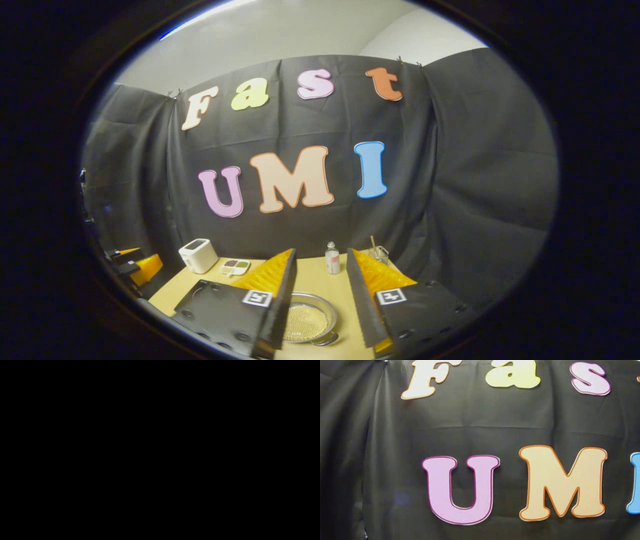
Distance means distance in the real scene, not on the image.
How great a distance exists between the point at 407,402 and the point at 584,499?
866 millimetres

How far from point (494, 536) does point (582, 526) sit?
1.120 ft

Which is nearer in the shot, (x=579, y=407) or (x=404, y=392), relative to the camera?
(x=579, y=407)

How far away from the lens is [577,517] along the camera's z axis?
24.31 inches

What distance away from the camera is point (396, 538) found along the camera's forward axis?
2.299 feet

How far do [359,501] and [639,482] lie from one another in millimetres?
1199

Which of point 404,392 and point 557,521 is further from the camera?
point 404,392

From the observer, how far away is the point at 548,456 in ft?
2.22

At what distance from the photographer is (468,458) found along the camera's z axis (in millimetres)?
726

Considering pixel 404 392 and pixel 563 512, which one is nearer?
pixel 563 512

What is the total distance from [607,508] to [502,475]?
0.43 meters

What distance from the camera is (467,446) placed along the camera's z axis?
74.0 centimetres

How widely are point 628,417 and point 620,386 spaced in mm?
191

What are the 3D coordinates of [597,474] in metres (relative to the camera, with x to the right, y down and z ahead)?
(0.436, 0.079, 0.637)

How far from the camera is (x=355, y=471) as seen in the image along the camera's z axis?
2.466ft

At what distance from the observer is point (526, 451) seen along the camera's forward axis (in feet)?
2.28

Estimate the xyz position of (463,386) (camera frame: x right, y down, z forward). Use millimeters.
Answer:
(-70, -318, 816)

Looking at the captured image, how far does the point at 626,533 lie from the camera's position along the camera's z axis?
1.842ft

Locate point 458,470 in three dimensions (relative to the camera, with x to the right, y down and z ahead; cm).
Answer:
(-7.8, 8.5, 72.6)

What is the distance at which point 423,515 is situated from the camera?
71.3 centimetres

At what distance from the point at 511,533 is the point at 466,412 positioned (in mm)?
554
